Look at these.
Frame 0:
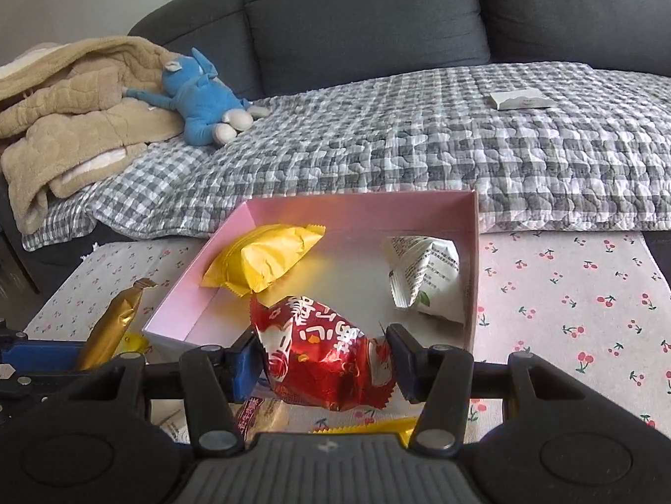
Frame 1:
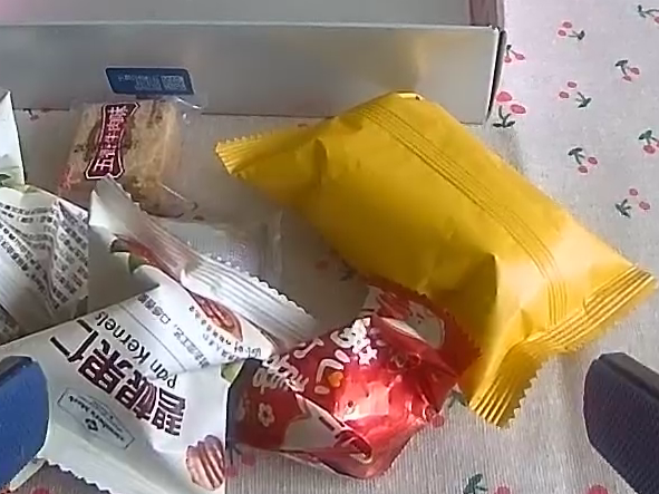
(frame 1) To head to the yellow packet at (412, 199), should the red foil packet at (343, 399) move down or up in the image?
up
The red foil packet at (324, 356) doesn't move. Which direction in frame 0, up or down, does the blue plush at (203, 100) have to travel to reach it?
down
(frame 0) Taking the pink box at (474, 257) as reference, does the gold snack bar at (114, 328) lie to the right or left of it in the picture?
left
